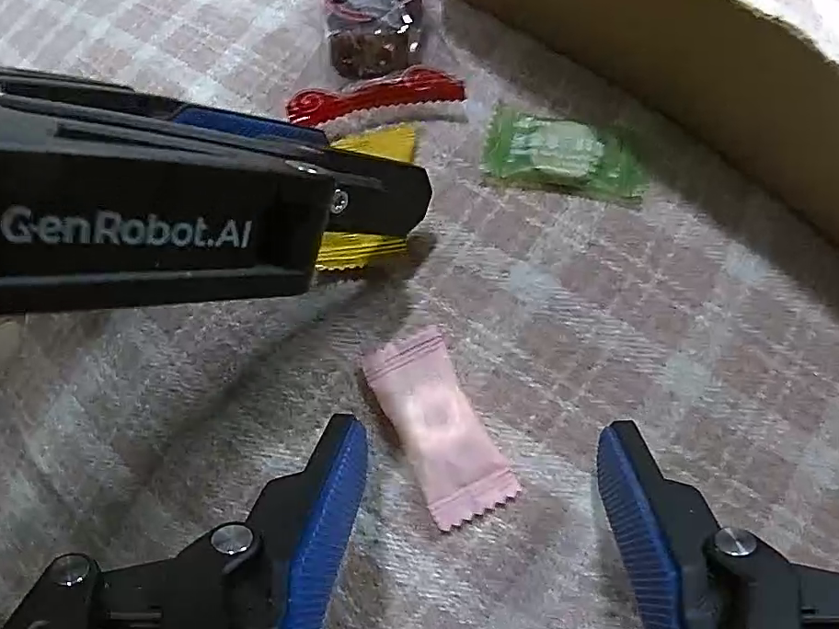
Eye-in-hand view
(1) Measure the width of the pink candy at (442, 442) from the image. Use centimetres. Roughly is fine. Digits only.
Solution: 2
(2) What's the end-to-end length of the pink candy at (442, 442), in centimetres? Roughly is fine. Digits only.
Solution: 5
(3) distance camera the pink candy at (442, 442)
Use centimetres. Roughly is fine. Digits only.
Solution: 14
